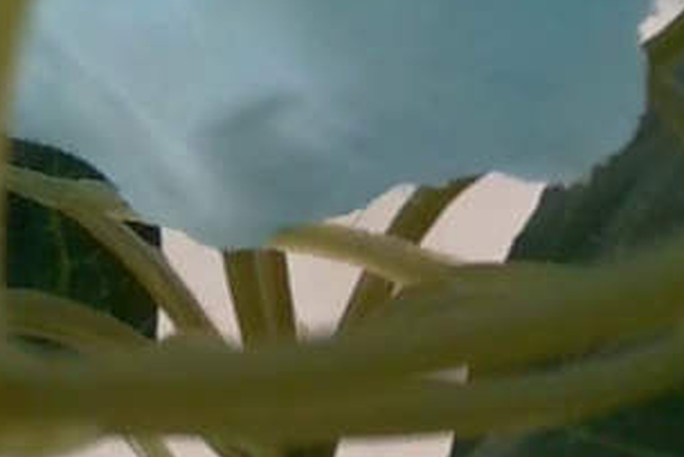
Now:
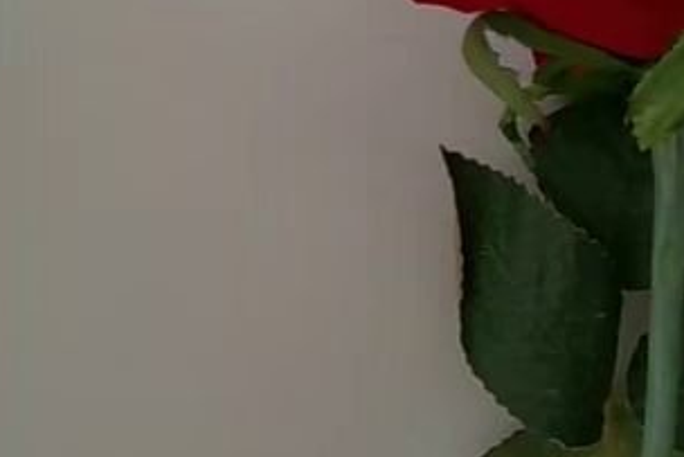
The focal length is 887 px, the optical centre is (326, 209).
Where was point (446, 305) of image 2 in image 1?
out of view
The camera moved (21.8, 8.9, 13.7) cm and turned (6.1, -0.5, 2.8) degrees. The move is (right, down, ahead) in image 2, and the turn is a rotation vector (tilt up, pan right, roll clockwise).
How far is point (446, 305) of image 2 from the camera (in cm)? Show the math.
In image 1: out of view, so can't triangulate
Depth by eye ~ 17.3 cm
